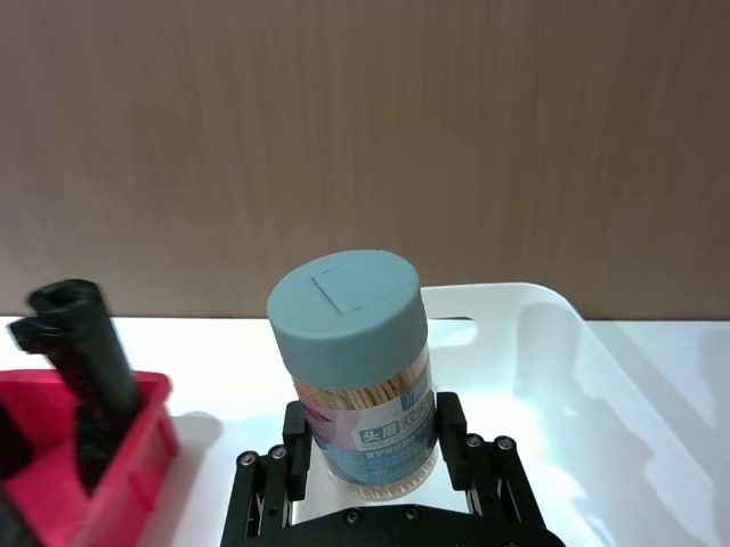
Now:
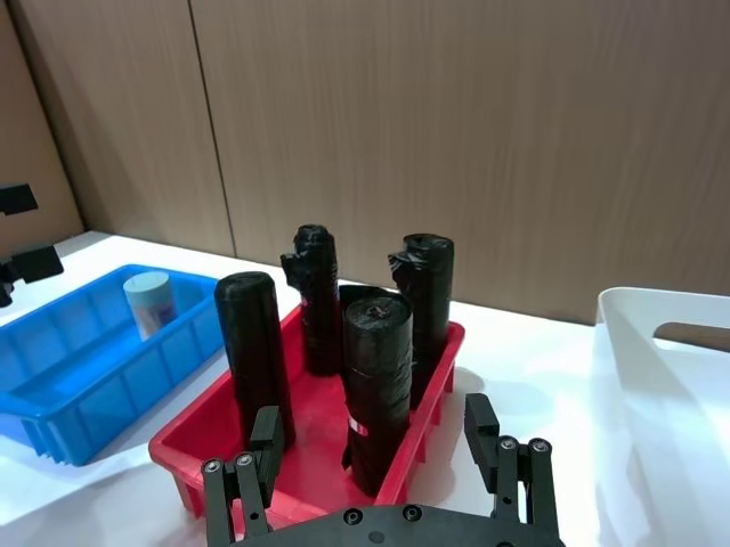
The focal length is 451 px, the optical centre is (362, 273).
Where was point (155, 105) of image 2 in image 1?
out of view
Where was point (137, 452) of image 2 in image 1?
out of view
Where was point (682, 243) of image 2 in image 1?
[410, 221]
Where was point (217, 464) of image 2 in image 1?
on the gripper
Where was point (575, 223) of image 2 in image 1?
[303, 215]
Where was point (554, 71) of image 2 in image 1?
[230, 38]
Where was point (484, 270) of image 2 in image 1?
[224, 279]
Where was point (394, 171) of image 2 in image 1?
[79, 177]
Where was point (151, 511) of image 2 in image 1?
out of view
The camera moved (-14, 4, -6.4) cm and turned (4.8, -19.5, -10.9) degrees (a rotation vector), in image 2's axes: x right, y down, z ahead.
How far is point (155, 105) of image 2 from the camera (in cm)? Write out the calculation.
In image 1: out of view, so can't triangulate
Depth by eye ≈ 71.8 cm
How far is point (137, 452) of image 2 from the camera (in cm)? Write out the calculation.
In image 1: out of view, so can't triangulate
Depth by eye ≈ 40.2 cm
